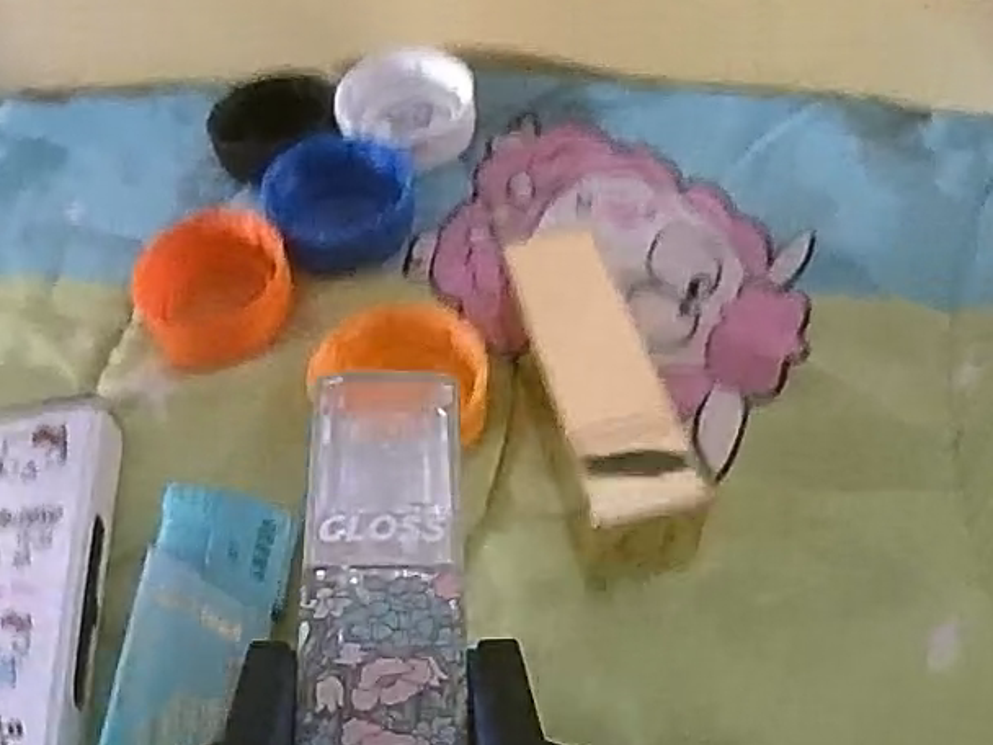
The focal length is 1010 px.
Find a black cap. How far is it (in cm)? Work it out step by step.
Position in the image: (267, 113)
Edges: (214, 153), (329, 80)
Size in the image = √((329 − 214)² + (153 − 80)²) = 136 px
Physical size ≈ 3.1 cm
Distance = focal length × physical size / size in the image = 1010 × 3.1 / 136 = 23.0 cm
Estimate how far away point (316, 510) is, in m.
0.124
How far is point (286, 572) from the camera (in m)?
0.154
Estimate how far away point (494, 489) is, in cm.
16.5
